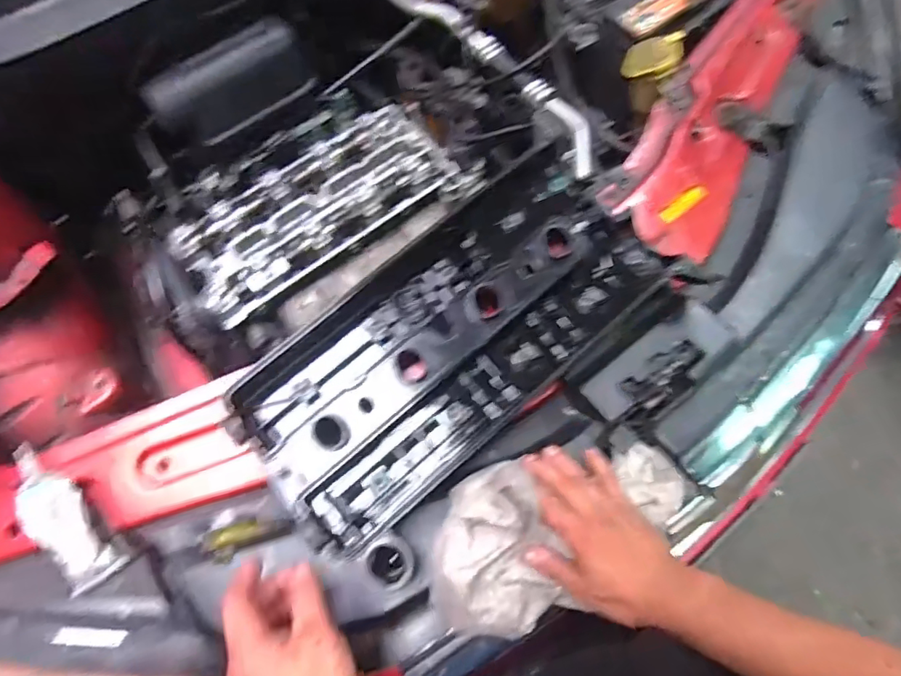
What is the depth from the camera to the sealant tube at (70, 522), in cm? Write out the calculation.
Edges: (13, 451), (107, 579)
Physical size parallel to the image plane: about 14.5 cm
Size in pixels = sqrt((107 - 13)^2 + (579 - 451)^2) = 159 px
Focal length: about 520 px
Distance from the camera = focal length * physical size / size in pixels = 520 * 14.5 / 159 = 47.4 cm
